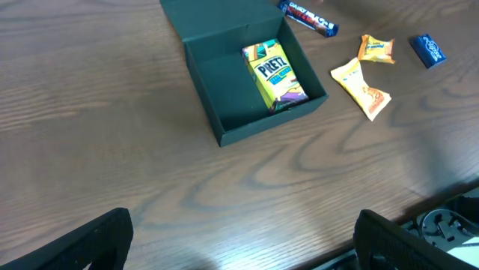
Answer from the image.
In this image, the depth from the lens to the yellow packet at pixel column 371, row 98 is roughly 19.6 inches.
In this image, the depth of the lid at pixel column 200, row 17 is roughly 17.8 inches.
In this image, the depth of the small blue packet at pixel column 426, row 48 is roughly 21.7 inches.
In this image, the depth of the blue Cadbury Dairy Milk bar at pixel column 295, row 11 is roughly 21.1 inches.
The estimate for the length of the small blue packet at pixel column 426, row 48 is 3.0 inches.
